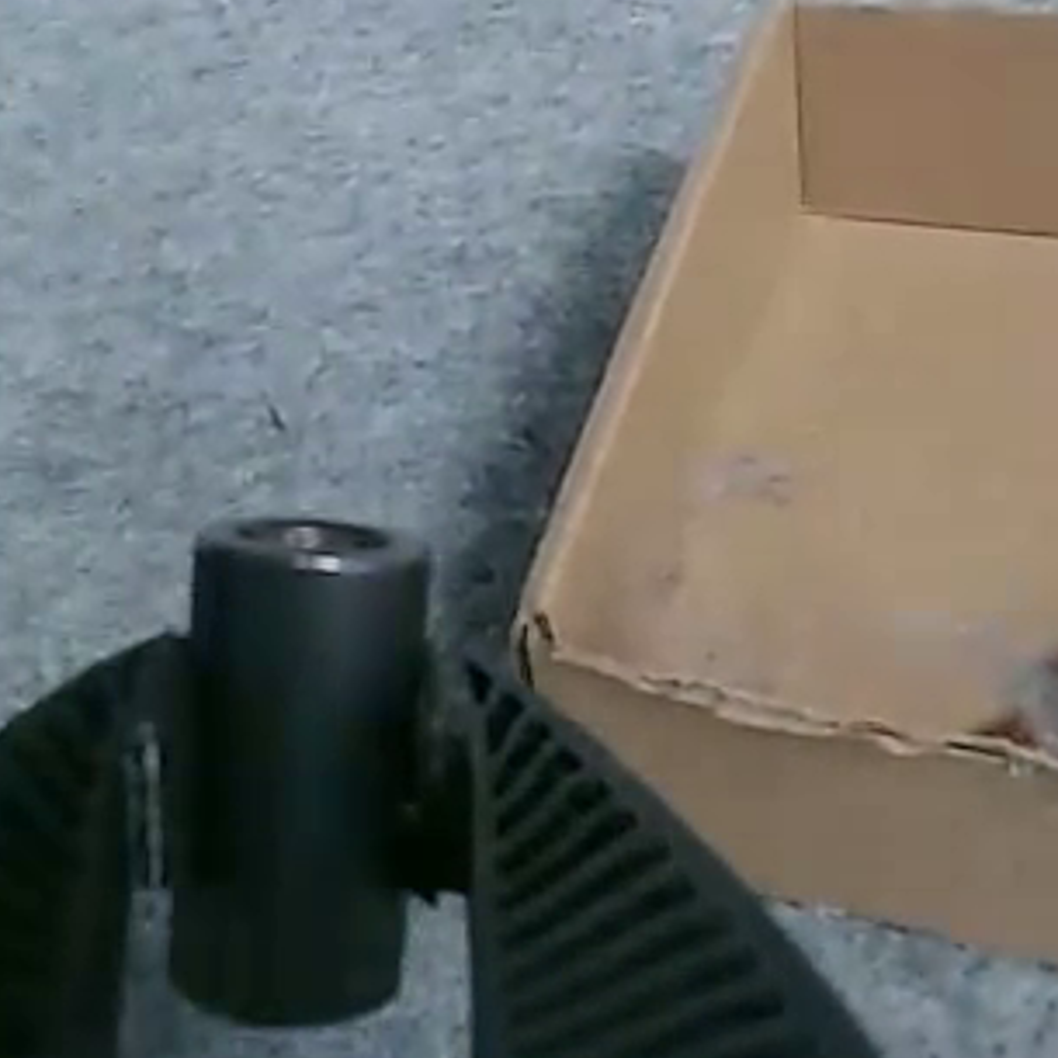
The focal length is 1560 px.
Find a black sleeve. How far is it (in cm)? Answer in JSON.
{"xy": [300, 771], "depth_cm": 11.9}
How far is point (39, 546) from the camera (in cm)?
28.2
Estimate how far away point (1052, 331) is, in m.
0.283
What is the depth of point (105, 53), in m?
0.421
